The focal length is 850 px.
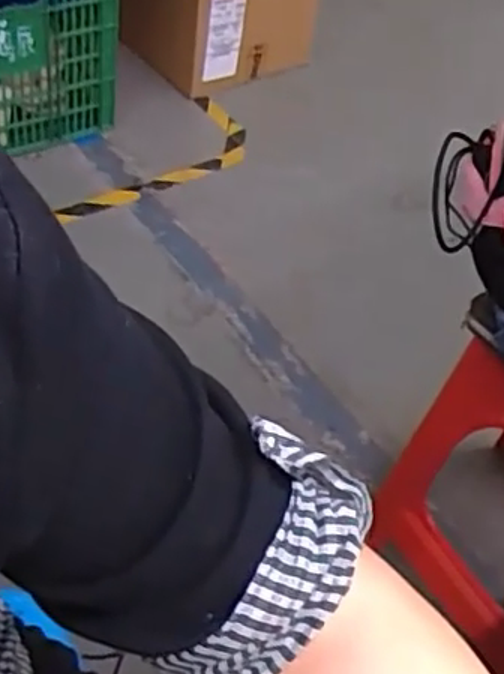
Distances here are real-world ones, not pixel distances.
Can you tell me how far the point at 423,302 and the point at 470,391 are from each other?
731 millimetres

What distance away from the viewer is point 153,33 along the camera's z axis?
1955mm

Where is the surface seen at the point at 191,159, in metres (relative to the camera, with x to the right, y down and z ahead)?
(-0.134, -0.390, 1.847)

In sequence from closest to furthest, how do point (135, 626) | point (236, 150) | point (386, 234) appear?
point (135, 626), point (386, 234), point (236, 150)

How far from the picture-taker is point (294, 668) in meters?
0.327

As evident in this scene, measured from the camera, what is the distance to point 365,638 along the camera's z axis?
0.316m

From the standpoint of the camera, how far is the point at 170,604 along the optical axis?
29.5cm

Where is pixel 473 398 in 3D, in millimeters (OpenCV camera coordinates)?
(235, 63, 923)

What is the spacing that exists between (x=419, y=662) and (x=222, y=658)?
0.068 m

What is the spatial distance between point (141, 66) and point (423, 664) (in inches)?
73.40

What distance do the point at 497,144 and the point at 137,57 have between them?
50.65 inches

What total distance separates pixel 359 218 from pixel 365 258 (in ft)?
0.257

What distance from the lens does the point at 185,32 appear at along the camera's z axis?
1919 millimetres

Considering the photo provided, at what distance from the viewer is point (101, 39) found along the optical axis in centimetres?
168.7

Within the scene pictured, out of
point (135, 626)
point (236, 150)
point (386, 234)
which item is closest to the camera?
point (135, 626)

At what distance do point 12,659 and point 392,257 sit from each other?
3.962 feet

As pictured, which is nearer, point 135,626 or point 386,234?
point 135,626

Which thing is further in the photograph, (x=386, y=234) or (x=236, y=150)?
(x=236, y=150)

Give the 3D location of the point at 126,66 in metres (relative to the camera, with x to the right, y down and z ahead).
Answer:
(-0.295, -0.637, 1.962)

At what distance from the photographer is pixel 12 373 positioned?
0.676ft

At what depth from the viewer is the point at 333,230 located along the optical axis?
163.0cm

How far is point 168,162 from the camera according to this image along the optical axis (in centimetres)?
184.2
